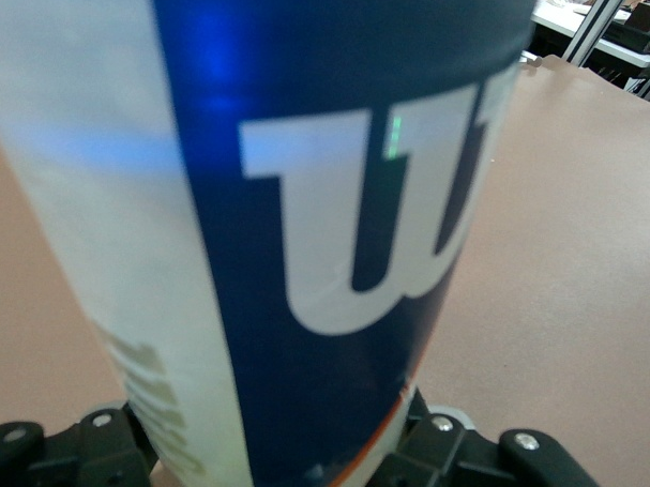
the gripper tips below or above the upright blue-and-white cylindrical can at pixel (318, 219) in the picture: Below.
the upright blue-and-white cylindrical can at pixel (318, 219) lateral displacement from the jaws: 12 mm to the right.
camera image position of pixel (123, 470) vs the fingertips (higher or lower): Lower.
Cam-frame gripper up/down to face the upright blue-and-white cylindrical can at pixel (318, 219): Up.
